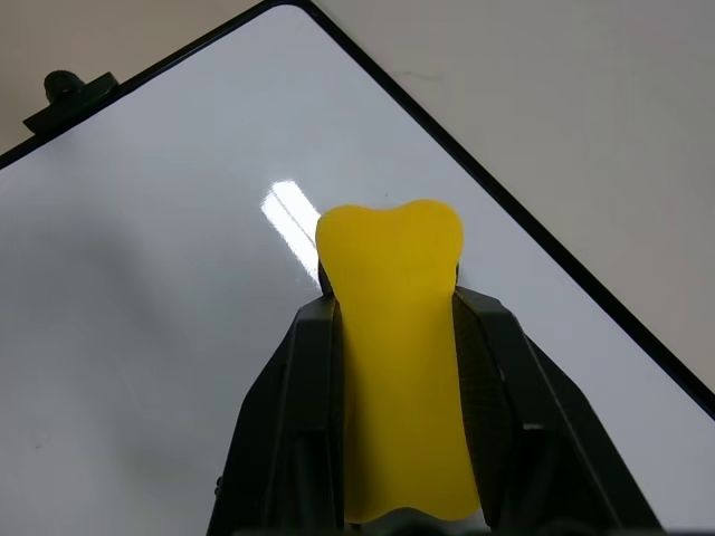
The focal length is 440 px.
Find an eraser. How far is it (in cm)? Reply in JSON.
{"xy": [397, 359], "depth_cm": 9.0}
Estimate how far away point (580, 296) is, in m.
0.12
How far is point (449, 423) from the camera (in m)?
0.09
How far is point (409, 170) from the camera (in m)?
0.14
